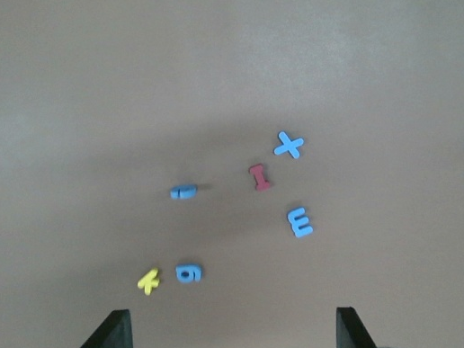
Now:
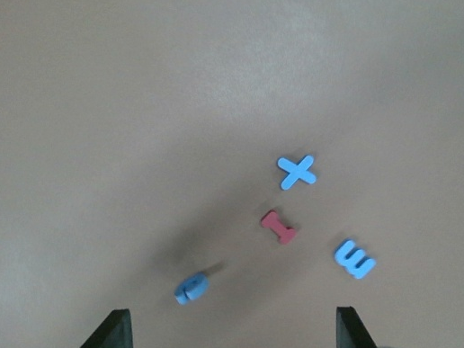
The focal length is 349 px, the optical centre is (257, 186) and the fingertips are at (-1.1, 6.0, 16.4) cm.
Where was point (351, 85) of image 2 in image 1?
[350, 105]
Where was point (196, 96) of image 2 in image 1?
[245, 64]
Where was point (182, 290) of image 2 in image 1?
[177, 190]
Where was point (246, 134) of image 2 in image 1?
[267, 105]
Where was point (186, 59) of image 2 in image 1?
[250, 36]
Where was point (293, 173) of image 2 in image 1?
[286, 145]
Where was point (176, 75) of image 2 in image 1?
[238, 43]
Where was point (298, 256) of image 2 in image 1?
[264, 204]
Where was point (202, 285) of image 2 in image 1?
[192, 192]
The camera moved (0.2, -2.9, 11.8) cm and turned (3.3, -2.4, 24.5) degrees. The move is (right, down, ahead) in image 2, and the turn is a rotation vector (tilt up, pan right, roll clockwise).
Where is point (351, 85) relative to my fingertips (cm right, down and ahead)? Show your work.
Match in image 1: (350, 105)
Lens distortion: small
Corrected for the turn = (350, 105) rotated by (-3.3, 2.4, -24.5) degrees = (326, 91)
Shift in x = 326 - 351 = -25 px
Pixels from centre = 326 - 257 = 69 px
Depth = (focal length * move right - pixels from centre * move ahead) / shift = (349 * 0.2 - 69 * 11.8) / (-25) = (69.8 - 814.2) / (-25) = -744.4 / (-25) = 29.8 cm
Right of the camera = (x - centre x) * depth / focal length = (351 - 257) * 29.8 / 349 = 8.0 cm
Down from the camera = (y - centre y) * depth / focal length = (85 - 186) * 29.8 / 349 = -8.6 cm
From the fingertips = (right, down, depth) - fingertips = (8.0, -8.6, 29.8) - (-1.1, 6.0, 16.4) = (9.1, -14.6, 13.4) cm
Between the fingers? no
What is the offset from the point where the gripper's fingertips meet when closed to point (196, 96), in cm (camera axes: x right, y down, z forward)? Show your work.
Match in image 1: (245, 64)
Lens distortion: small
Corrected for the turn = (245, 64) rotated by (-3.3, 2.4, -24.5) degrees = (215, 98)
Shift in x = 215 - 196 = 19 px
Pixels from centre = 215 - 257 = -42 px
Depth = (focal length * move right - pixels from centre * move ahead) / shift = (349 * 0.2 - (-42) * 11.8) / 19 = (69.8 - (-495.6)) / 19 = 565.4 / 19 = 29.8 cm
Right of the camera = (x - centre x) * depth / focal length = (196 - 257) * 29.8 / 349 = -5.2 cm
Down from the camera = (y - centre y) * depth / focal length = (96 - 186) * 29.8 / 349 = -7.7 cm
From the fingertips = (right, down, depth) - fingertips = (-5.2, -7.7, 29.8) - (-1.1, 6.0, 16.4) = (-4.1, -13.7, 13.4) cm
Between the fingers? no
